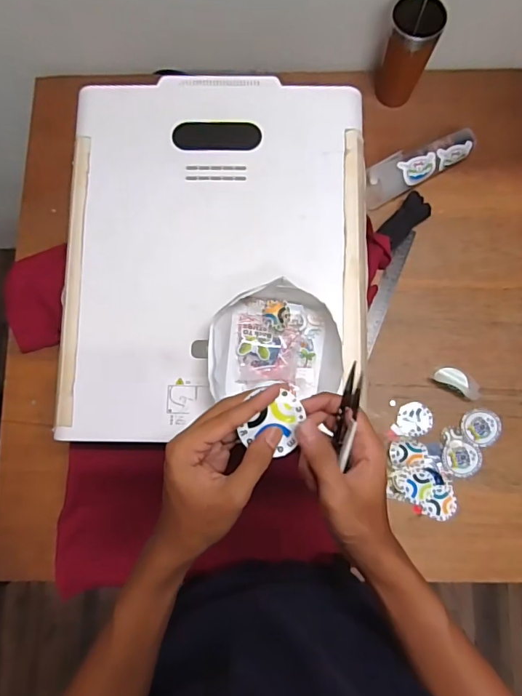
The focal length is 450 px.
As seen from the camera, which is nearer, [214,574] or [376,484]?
[376,484]

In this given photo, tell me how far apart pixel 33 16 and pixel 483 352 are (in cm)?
99.9

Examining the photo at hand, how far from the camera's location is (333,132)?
0.657 meters

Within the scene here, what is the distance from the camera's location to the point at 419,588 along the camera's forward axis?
14.04 inches

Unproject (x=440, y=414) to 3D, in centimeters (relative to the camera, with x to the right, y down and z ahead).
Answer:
(29.2, 11.1, 73.8)

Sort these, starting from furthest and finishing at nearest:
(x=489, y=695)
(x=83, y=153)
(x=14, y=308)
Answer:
(x=14, y=308)
(x=83, y=153)
(x=489, y=695)

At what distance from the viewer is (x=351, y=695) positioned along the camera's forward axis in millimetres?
310

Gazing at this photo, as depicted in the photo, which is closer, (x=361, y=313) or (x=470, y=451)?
(x=361, y=313)

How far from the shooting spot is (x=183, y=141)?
65.9 cm

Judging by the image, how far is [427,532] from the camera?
69.3cm

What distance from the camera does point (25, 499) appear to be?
69.4cm

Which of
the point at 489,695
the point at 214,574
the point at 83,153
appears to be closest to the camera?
the point at 489,695

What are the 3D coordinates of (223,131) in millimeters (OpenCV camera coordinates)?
(-52, -299, 663)

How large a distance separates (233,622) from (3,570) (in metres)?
0.440

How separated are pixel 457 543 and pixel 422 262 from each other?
1.519 ft

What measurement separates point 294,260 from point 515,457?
47.2cm

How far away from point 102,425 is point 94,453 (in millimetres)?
84

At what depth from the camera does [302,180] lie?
0.641 meters

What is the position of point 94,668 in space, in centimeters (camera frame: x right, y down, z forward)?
(-13.3, 25.5, 33.9)

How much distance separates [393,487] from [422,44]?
69.6 centimetres

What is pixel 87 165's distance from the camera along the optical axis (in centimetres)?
65.0

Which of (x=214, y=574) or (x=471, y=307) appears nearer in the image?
(x=214, y=574)

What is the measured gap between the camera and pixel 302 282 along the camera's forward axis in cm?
61.0
